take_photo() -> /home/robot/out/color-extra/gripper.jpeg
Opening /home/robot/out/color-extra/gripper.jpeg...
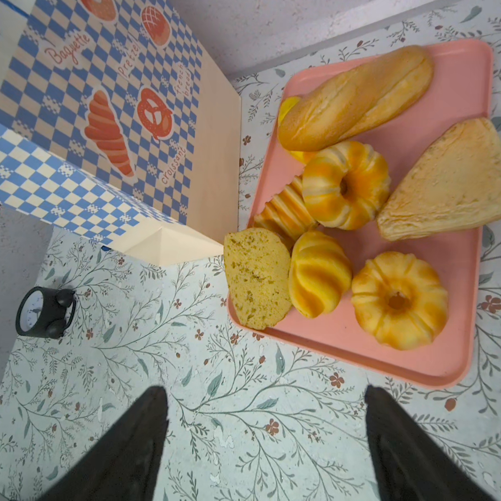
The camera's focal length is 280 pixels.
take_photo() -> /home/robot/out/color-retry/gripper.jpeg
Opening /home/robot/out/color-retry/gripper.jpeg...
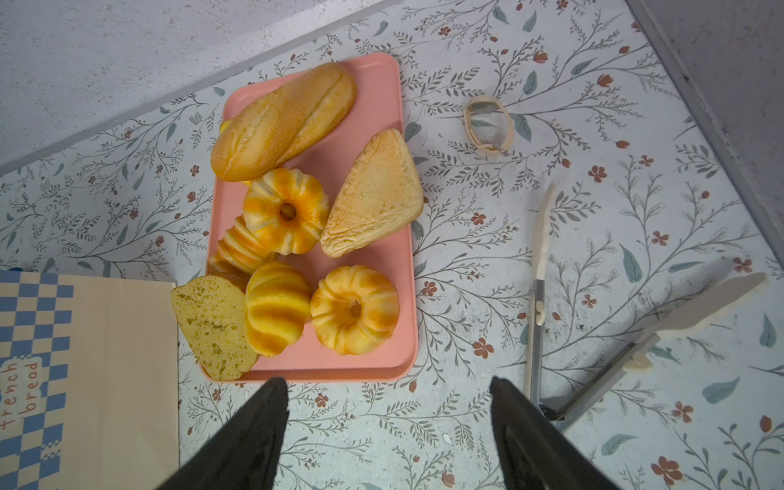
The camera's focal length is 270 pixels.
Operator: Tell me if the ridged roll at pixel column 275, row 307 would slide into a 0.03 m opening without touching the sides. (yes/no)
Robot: No.
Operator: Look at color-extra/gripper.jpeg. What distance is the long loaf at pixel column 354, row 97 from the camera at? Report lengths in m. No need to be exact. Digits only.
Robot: 0.31
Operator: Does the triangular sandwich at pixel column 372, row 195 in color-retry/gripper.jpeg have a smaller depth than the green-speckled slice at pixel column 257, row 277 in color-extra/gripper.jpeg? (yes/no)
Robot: Yes.
